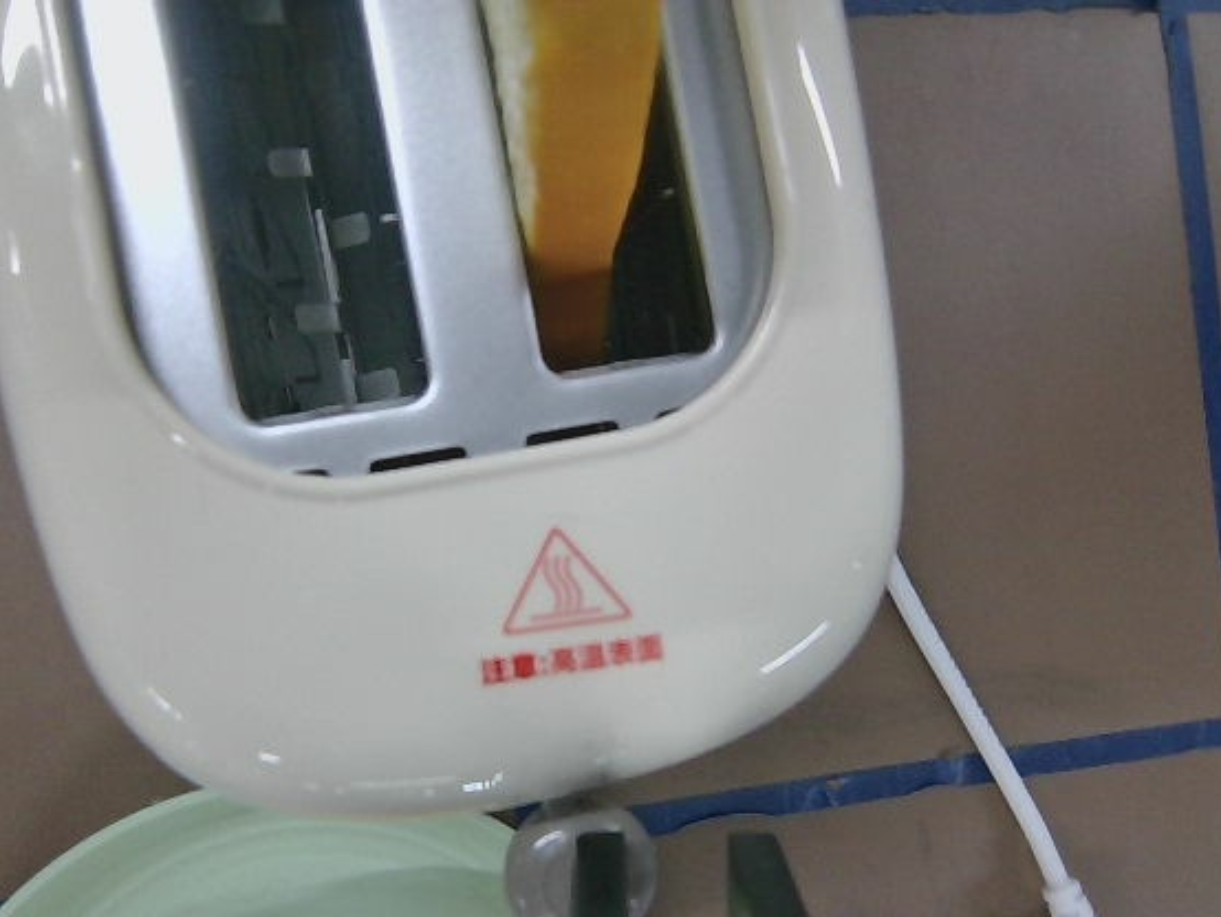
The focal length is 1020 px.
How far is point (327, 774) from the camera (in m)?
0.138
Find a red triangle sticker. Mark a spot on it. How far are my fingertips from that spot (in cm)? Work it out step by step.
Where the fingertips would meet: pixel (679, 905), depth ≈ 16.0 cm
Red triangle sticker: pixel (565, 594), depth ≈ 14.0 cm
Ahead = object depth − fingertip depth = 14.0 − 16.0 = -2.0 cm
Right of the fingertips ≈ -1.7 cm
Down from the fingertips ≈ -5.0 cm
Total distance = √(ahead² + right² + down²) = √((-2.0)² + (-1.7)² + (-5.0)²) = 5.6 cm
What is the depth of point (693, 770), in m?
0.303
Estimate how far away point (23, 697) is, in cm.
27.5
